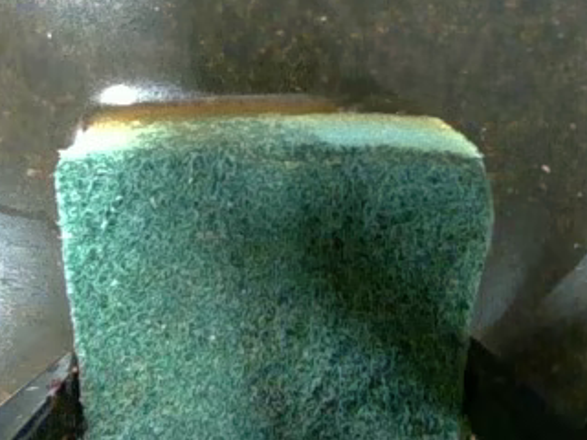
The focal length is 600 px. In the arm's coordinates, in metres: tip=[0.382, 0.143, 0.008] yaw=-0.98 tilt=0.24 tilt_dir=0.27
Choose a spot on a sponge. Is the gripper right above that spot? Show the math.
Sponge: pixel (272, 285)
Where the gripper would land: (276, 369)
Offset right in the picture ~ -0.001 m
Offset up in the picture ~ 0.021 m
Picture right, in the arm's axes = (cos(yaw), sin(yaw)) = (cos(-0.98), sin(-0.98)) = (0.557, -0.830)
Picture up, in the arm's axes = (-sin(yaw), cos(yaw)) = (0.830, 0.557)
Move = offset right * picture right + offset up * picture up = -0.001 * (0.557, -0.830) + 0.021 * (0.830, 0.557) = (0.017, 0.013) m
Goal = tip + move = (0.382, 0.143) + (0.017, 0.013) = (0.399, 0.156) m
Length of the move = sqrt(0.017**2 + 0.013**2) = 0.021 m
Lined up (within 0.02 m)? 0.021 >= 0.02, so no
